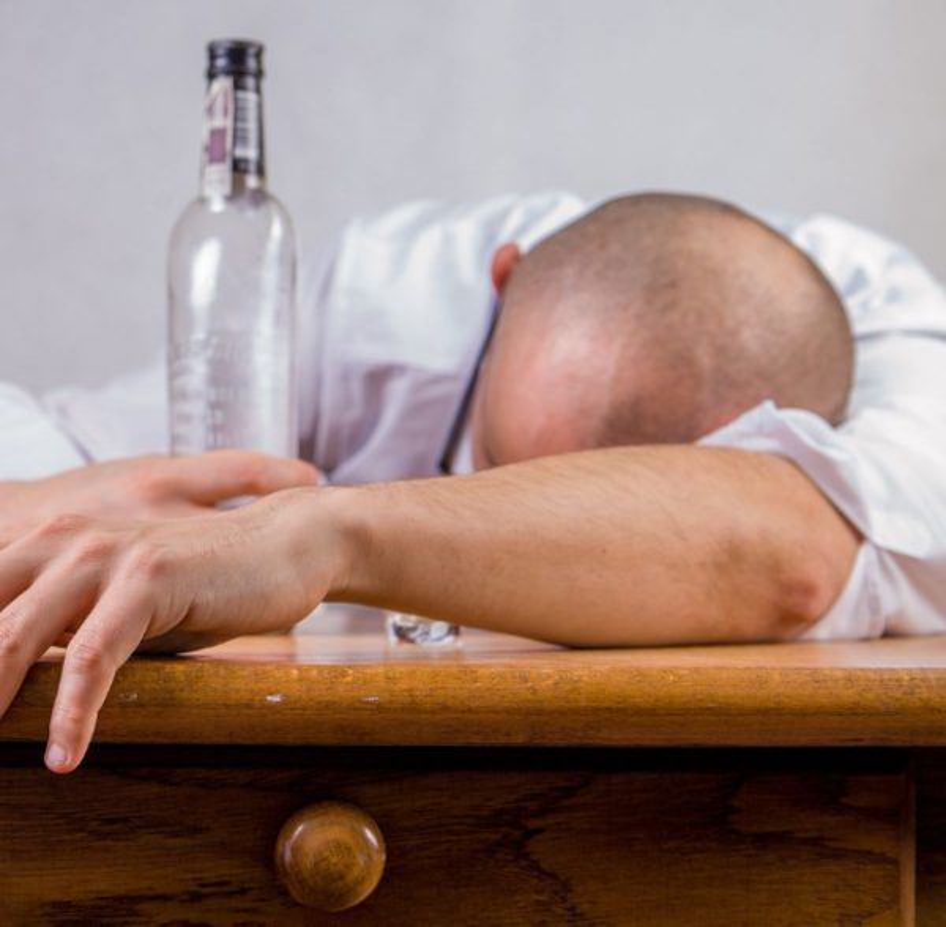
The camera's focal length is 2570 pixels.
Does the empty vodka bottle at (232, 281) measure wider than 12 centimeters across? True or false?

False

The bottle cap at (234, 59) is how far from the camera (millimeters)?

1415 millimeters

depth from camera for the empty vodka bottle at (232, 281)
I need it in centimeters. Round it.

155 centimeters

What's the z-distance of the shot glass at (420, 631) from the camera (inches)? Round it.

50 inches

